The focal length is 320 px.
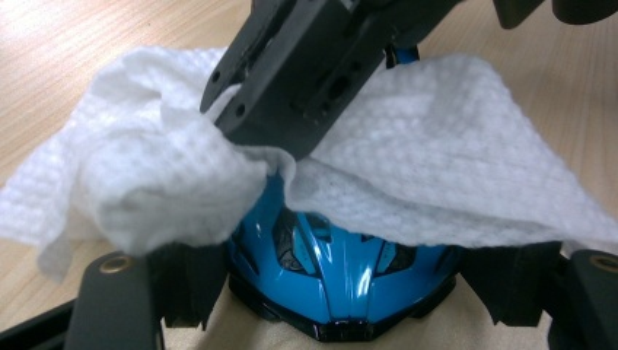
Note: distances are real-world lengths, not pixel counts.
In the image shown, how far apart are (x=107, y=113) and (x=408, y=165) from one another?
0.074 meters

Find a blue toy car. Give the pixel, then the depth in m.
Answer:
(338, 266), 0.081 m

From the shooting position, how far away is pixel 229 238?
8.3cm

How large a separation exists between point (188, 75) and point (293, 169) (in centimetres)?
3.6

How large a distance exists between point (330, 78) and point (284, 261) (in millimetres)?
47

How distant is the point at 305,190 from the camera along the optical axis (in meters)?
0.079

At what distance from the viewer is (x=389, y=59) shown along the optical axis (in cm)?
10.6

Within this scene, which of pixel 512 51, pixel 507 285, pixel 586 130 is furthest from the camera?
pixel 512 51

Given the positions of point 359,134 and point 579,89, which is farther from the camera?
point 579,89

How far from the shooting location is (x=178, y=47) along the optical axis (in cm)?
15.3

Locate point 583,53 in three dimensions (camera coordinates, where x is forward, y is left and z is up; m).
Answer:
(0.155, -0.136, 0.060)

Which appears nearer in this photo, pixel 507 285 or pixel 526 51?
pixel 507 285

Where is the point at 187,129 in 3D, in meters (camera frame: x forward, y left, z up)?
(0.063, 0.024, 0.009)

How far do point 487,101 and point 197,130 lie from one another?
61 mm

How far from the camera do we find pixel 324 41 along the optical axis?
62 millimetres

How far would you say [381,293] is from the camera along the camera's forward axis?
80 mm

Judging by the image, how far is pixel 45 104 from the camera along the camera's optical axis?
5.28 inches

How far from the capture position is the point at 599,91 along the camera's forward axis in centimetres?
14.2
